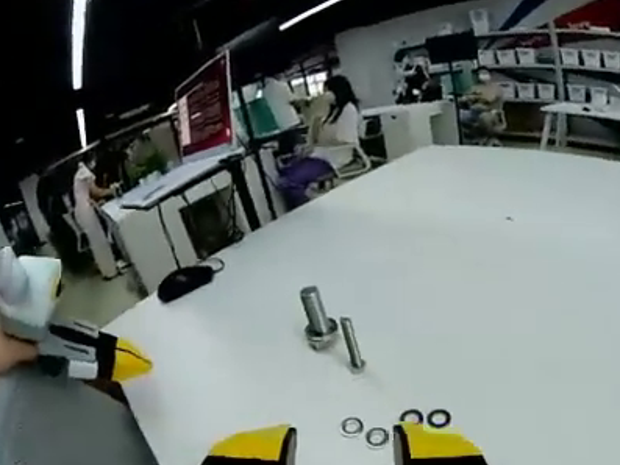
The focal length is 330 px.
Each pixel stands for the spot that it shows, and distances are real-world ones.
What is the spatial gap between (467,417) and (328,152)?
2.298 meters

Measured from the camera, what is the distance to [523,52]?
3575 millimetres

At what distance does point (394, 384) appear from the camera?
26.0 cm

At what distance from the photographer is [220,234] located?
2.434m

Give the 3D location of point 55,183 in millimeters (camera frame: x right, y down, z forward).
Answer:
(-3993, -950, 4027)

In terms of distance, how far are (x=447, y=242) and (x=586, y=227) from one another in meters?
0.249

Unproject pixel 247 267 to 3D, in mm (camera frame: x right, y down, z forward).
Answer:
(-111, 60, 575)

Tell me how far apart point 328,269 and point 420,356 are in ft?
0.753

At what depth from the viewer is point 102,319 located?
272.1 centimetres

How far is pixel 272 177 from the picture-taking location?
2381mm

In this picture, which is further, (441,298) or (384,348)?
(441,298)

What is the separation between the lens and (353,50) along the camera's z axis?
17.291 ft

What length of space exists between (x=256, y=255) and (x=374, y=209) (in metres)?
0.252

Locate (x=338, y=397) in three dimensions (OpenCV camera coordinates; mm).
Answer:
(24, 145, 265)

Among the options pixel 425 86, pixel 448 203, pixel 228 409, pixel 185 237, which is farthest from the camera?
pixel 425 86

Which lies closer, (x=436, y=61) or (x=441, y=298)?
(x=441, y=298)

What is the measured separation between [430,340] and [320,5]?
565.6 cm

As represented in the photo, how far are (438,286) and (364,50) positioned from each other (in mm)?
5874

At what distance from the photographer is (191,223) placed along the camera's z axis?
7.032ft

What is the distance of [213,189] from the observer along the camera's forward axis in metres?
2.192

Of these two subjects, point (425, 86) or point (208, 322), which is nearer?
point (208, 322)

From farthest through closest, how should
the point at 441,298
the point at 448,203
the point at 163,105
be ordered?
the point at 163,105 > the point at 448,203 > the point at 441,298

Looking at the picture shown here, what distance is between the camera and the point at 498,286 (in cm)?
33.8
